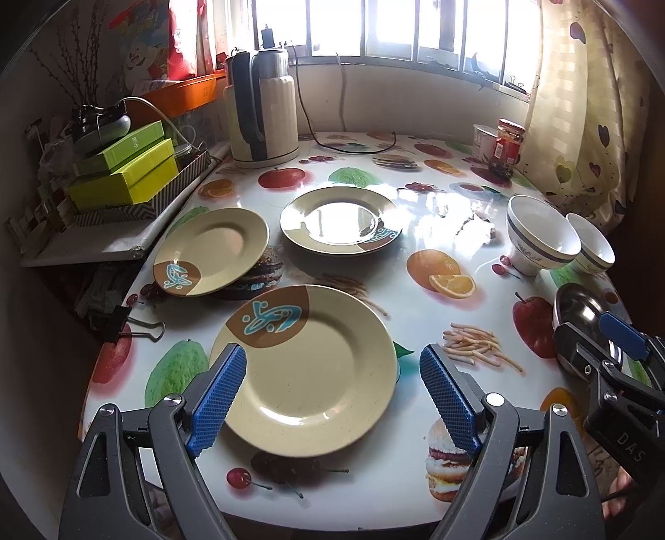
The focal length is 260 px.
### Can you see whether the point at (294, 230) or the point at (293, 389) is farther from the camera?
point at (294, 230)

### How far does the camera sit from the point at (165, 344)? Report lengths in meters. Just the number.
0.207

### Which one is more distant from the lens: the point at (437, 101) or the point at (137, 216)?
point at (437, 101)

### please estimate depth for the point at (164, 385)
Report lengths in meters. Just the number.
0.179

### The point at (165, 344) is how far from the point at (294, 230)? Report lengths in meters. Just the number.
0.190

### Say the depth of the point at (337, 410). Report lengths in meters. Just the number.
0.169

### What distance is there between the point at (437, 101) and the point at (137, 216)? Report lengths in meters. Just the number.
0.770

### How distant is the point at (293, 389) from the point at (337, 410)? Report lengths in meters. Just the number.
0.038

